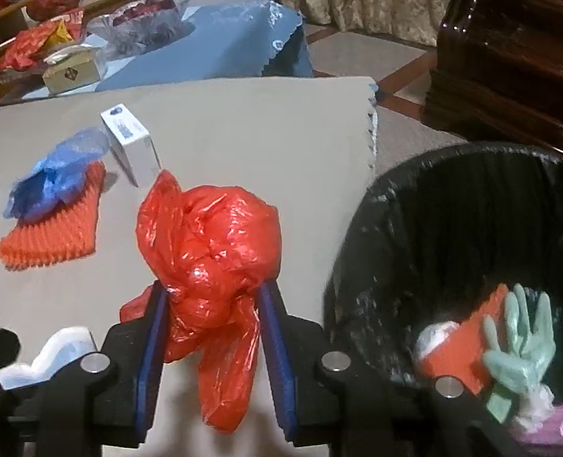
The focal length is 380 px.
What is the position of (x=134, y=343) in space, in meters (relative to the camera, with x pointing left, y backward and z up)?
(0.035, -0.085, -0.029)

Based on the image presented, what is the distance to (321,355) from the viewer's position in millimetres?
87

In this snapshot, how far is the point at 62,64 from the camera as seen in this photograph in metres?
0.595

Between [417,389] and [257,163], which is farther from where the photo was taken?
[257,163]

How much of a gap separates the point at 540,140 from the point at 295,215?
3.389 feet

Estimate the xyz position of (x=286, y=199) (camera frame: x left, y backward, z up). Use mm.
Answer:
(-5, -342, 26)

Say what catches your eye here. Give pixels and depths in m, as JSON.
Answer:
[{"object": "black-lined bin", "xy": [517, 204], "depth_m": 0.327}, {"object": "red plastic bag", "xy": [207, 254], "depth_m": 0.122}]

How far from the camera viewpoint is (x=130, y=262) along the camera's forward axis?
0.994 ft

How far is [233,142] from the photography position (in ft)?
1.362

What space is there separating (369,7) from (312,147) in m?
2.017

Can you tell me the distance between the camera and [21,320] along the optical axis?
10.28 inches

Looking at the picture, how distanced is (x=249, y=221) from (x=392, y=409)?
0.255ft

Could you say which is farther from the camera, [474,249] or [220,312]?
[474,249]

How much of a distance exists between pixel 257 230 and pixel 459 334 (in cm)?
28.2

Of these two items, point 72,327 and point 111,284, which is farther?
point 111,284

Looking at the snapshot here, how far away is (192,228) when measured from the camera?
125 millimetres

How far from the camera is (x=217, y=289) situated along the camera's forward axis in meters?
0.119

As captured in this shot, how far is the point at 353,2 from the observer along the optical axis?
197.7cm
